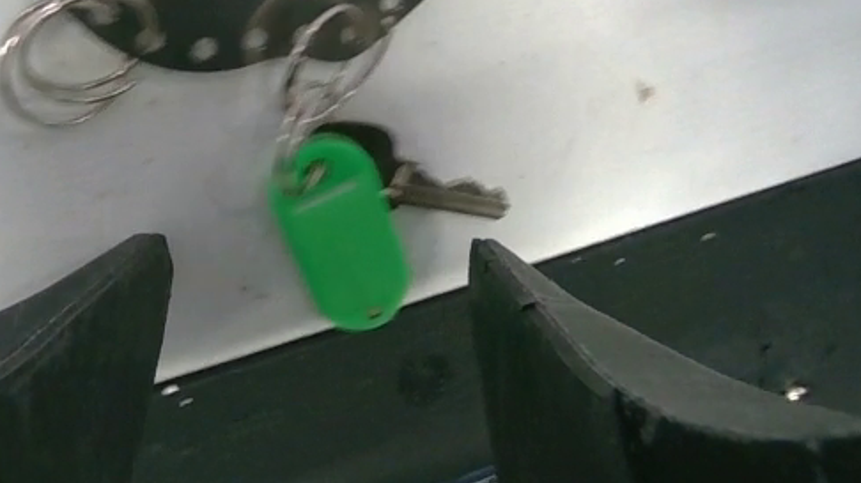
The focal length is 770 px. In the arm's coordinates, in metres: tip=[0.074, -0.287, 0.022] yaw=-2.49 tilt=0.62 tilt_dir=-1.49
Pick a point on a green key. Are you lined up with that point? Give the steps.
Green key: at (332, 211)
Spot straight below the gripper: (304, 231)
Gap right in the image ≈ 0.007 m
Gap up in the image ≈ 0.004 m
Image right, in the arm's axes = (cos(yaw), sin(yaw)) = (cos(-2.49), sin(-2.49)) = (-0.795, -0.606)
Image up, in the arm's axes = (-sin(yaw), cos(yaw)) = (0.606, -0.795)
Move = gap right × image right + gap up × image up = 0.007 × (-0.795, -0.606) + 0.004 × (0.606, -0.795) = (-0.003, -0.007) m
Goal = tip + move = (0.074, -0.287) + (-0.003, -0.007) = (0.071, -0.294) m
Length of the move = √((-0.003)² + (-0.007)²) = 0.008 m
Lined up (within 0.02 m)? 0.008 < 0.02, so yes
